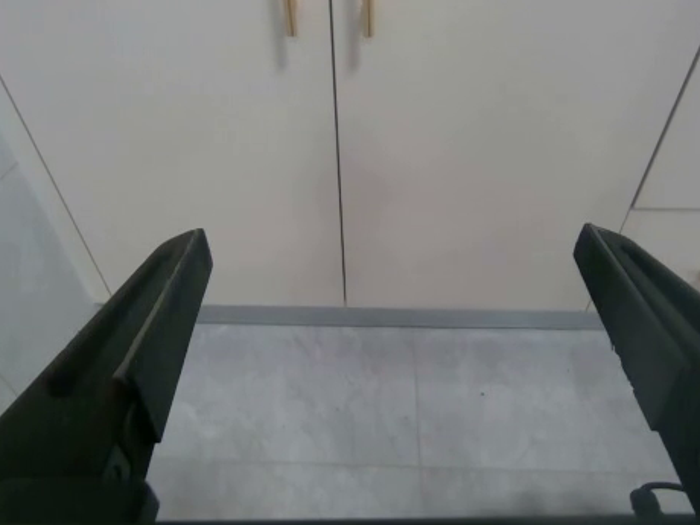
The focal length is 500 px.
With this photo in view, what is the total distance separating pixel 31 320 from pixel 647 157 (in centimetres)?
90.9

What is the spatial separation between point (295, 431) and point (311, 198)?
0.405m

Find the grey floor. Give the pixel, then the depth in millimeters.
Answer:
(391, 419), 847 millimeters

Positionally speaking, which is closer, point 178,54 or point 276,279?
point 178,54

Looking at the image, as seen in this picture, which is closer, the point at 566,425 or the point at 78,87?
the point at 78,87

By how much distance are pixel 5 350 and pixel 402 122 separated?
25.13 inches

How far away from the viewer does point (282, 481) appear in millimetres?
785

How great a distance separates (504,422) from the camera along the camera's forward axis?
2.718 ft

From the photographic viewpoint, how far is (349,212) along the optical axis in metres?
0.724

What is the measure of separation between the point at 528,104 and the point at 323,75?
24.8cm

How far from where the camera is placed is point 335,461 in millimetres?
803

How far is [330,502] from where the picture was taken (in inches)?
29.82

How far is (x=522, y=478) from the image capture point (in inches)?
30.07

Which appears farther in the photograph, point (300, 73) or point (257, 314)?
point (257, 314)

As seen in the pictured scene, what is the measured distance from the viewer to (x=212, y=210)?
2.430ft

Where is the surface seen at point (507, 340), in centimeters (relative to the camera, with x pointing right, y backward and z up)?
(30.6, -94.7, -15.0)

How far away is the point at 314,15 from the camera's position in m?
0.532

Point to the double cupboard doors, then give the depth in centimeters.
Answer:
(329, 152), 65.4 centimeters

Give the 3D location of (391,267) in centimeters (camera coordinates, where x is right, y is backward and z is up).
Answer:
(6.9, -80.0, -0.7)
